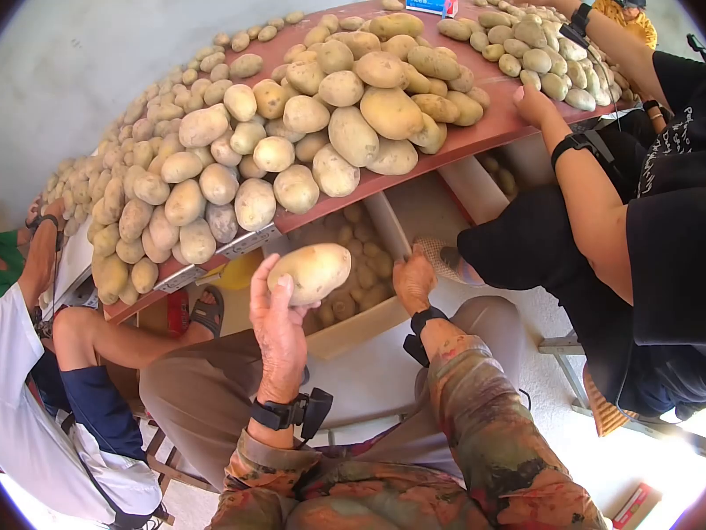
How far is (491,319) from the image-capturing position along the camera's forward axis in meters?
0.354

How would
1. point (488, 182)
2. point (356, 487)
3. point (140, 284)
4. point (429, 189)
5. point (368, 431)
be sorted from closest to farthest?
1. point (356, 487)
2. point (140, 284)
3. point (488, 182)
4. point (368, 431)
5. point (429, 189)

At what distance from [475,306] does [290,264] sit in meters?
0.278

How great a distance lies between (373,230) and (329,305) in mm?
245

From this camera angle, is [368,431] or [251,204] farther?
[368,431]

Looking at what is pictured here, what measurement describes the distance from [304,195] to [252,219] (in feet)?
0.247

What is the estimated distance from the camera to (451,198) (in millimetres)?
807

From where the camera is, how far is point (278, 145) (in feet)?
1.047

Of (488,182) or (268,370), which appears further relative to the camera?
(488,182)

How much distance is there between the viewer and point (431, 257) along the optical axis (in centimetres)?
73.4

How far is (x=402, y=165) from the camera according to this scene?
35.5 centimetres

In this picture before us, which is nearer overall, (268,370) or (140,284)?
(268,370)

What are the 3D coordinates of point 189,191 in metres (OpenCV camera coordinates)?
(-0.211, -0.094, 0.295)

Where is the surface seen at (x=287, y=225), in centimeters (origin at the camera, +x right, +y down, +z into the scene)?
(-10.0, -6.0, 40.1)

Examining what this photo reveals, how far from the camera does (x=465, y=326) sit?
376 millimetres

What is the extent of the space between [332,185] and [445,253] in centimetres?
45.8

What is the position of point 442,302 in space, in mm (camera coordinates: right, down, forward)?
(254, 107, 740)

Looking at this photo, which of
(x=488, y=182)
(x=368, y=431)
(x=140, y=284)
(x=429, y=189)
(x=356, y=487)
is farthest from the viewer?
(x=429, y=189)

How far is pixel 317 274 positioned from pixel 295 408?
0.170 m

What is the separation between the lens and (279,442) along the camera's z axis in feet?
0.893

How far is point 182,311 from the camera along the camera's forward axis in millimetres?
783

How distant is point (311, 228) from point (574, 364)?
97.0 cm

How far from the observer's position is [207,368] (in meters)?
0.349
